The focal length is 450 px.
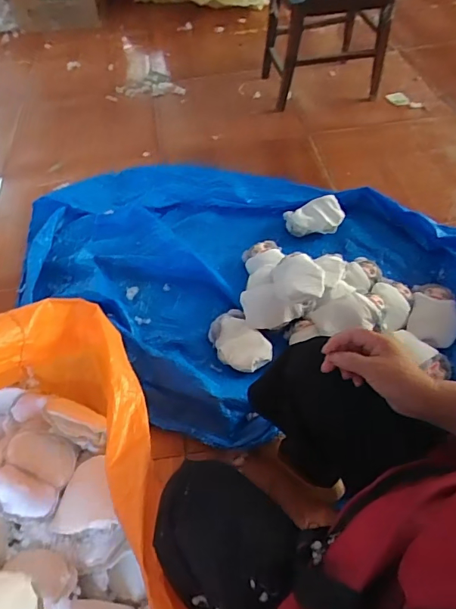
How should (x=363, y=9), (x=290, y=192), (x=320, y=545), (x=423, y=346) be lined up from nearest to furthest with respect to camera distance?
1. (x=320, y=545)
2. (x=423, y=346)
3. (x=290, y=192)
4. (x=363, y=9)

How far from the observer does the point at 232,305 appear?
1238 mm

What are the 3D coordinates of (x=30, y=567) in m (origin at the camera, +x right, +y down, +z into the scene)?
(-0.327, 0.436, 0.744)

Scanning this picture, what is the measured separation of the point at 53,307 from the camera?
2.868 feet

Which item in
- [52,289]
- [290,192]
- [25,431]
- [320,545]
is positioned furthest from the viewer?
[290,192]

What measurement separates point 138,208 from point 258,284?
0.534 m

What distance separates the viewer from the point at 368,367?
523 millimetres

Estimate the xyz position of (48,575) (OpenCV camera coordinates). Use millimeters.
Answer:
(-296, 445, 738)

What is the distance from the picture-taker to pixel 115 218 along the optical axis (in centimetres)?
145.2

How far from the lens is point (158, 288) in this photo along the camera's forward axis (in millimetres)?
1296

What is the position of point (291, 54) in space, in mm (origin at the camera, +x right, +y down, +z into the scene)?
(263, -1038, 1870)

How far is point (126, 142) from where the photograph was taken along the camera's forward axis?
6.168 feet

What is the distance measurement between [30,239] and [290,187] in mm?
852

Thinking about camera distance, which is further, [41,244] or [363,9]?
[363,9]

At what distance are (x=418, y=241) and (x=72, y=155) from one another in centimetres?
131.5

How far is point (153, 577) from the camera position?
0.554 m

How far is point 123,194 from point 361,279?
0.826 m

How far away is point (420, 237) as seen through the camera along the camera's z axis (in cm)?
132.6

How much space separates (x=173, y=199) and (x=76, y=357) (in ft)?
2.341

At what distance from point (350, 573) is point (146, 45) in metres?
2.708

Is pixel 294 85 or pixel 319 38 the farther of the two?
pixel 319 38

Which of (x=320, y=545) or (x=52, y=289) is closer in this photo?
(x=320, y=545)

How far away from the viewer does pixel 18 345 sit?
0.807 m
